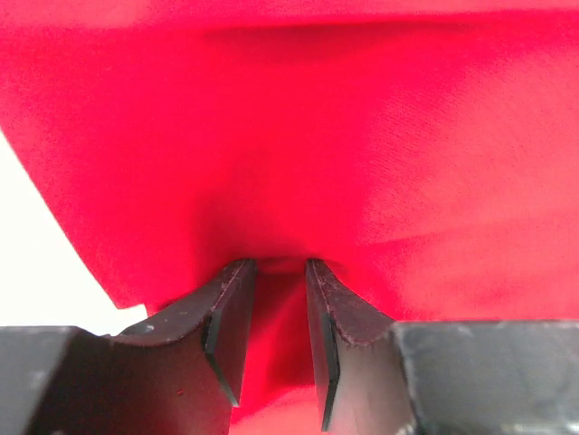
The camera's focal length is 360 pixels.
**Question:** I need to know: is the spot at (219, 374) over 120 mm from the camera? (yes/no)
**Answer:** no

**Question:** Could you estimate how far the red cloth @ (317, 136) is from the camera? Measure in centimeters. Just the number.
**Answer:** 12.0

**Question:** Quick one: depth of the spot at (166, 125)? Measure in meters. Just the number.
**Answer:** 0.113

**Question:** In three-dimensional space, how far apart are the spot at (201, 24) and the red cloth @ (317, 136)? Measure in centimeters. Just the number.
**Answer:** 4.9

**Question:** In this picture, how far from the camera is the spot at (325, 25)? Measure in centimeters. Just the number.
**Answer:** 10.2

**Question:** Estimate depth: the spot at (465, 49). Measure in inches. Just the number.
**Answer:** 4.4

